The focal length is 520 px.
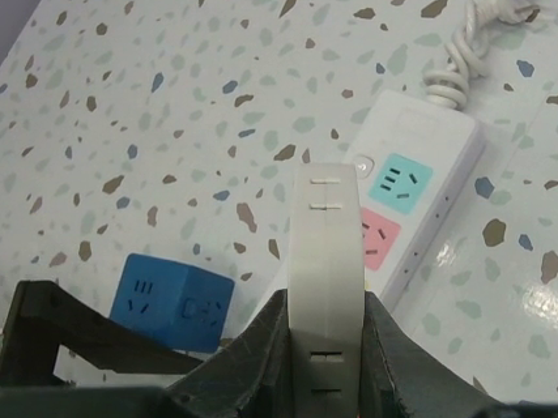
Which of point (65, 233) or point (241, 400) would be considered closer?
point (241, 400)

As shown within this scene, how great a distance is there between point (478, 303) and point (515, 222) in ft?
0.191

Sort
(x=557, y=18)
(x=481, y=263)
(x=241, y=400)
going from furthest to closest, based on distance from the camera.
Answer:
(x=557, y=18)
(x=481, y=263)
(x=241, y=400)

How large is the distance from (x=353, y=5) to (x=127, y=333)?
1.033ft

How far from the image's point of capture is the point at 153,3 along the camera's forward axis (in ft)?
1.851

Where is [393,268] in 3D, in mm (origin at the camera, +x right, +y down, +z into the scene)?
(73, 38, 318)

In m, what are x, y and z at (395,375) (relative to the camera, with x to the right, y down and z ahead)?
(0.019, 0.028, 0.082)

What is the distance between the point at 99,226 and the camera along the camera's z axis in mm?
497

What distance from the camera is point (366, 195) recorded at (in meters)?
0.343

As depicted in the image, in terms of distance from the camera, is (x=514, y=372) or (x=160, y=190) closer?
(x=514, y=372)

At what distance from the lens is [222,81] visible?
0.481 metres

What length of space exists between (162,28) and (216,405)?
0.528 metres

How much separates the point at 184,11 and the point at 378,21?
0.213 m

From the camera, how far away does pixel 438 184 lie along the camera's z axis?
12.63 inches

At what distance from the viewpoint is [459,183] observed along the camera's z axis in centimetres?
33.3

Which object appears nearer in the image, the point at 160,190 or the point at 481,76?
the point at 481,76

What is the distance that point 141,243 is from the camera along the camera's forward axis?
46.5 cm

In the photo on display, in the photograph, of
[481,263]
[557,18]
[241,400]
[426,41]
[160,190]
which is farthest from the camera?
[160,190]

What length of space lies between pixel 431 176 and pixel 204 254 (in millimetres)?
199

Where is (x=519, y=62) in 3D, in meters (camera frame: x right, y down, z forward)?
(0.170, -0.104, 0.354)

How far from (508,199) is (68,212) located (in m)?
0.406

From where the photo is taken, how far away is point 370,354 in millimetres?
96

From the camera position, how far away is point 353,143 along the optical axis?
362mm
